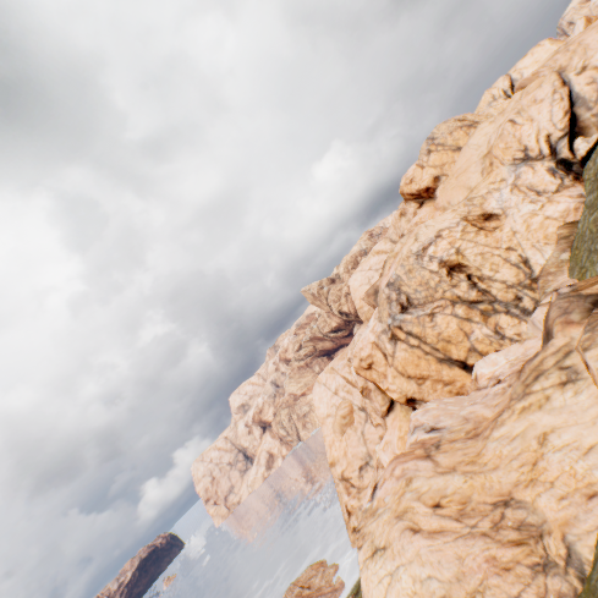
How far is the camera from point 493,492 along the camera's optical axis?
55.9 feet

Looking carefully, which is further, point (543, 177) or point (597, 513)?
point (543, 177)

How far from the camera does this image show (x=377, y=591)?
17313mm

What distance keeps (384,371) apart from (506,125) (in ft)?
92.6

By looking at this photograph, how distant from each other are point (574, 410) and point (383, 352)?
88.0ft

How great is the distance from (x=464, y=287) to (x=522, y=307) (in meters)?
4.91

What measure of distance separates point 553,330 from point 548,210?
1913 cm

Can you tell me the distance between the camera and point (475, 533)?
15801mm

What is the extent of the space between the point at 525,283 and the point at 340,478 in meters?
45.0

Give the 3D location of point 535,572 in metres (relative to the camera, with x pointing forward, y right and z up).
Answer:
(13.88, 7.71, -8.87)

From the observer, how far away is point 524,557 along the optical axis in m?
14.4

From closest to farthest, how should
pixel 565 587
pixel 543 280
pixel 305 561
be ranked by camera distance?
pixel 565 587 < pixel 543 280 < pixel 305 561

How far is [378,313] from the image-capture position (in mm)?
45839

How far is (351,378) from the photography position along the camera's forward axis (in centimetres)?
6307

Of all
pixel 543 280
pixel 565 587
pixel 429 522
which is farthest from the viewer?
pixel 543 280

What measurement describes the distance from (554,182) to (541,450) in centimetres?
2874

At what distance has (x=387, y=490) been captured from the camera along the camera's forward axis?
68.9ft

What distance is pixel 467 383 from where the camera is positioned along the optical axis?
38.5 m

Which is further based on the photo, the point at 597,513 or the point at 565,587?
the point at 597,513

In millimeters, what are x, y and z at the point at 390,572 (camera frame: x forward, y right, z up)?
(16941, 3709, -10993)

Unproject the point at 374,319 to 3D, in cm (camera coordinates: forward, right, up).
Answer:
(4600, 881, -222)

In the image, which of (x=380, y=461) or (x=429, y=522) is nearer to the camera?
(x=429, y=522)

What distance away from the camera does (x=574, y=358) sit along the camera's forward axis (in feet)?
61.8
